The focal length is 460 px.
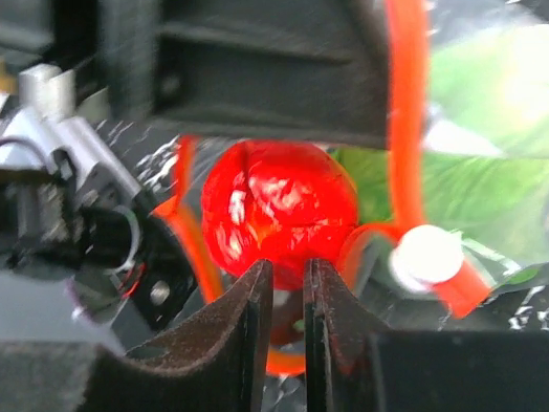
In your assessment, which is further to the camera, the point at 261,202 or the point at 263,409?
the point at 263,409

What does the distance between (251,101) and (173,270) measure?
1.115 ft

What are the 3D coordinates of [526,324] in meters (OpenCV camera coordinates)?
(0.157, 0.074, 0.268)

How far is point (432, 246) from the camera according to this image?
0.106 m

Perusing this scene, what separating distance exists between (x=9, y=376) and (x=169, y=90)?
8.8cm

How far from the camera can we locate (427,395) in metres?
0.030

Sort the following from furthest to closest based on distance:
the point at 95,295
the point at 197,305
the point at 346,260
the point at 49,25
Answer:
1. the point at 95,295
2. the point at 197,305
3. the point at 346,260
4. the point at 49,25

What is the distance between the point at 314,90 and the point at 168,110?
1.51 inches

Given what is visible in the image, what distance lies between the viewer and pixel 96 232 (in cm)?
41.3

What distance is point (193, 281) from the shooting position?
42.1cm

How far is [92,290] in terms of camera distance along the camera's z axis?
49.5cm

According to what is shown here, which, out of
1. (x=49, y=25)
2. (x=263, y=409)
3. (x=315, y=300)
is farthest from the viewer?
(x=263, y=409)

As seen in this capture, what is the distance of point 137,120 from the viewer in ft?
0.352

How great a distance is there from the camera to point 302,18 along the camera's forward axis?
111mm

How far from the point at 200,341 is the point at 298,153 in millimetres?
89

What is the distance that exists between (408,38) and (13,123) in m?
0.655

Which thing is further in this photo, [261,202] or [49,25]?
[261,202]

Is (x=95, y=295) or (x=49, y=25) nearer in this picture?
(x=49, y=25)

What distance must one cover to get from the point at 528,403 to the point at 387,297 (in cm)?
30.0

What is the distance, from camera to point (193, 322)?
0.302 feet

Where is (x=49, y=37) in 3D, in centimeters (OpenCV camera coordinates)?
(-4.1, -3.1, 8.6)

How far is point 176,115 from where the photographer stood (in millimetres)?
112

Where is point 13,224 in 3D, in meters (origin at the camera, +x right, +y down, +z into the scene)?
(-0.189, 0.014, 0.344)
